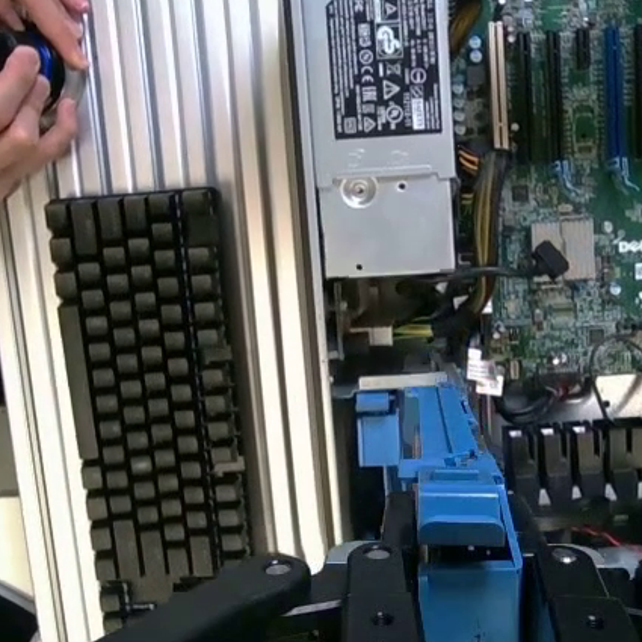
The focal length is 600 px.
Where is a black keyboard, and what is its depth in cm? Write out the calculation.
Location: (136, 256)
Edges: (74, 416), (234, 395)
Span in the image = √((234 − 74)² + (416 − 395)²) = 161 px
True span ≈ 12.0 cm
Distance = focal length × true span / span in the image = 600 × 12.0 / 161 = 44.7 cm
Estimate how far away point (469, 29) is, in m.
0.356
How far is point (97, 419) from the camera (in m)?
0.440
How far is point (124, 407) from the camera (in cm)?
43.7
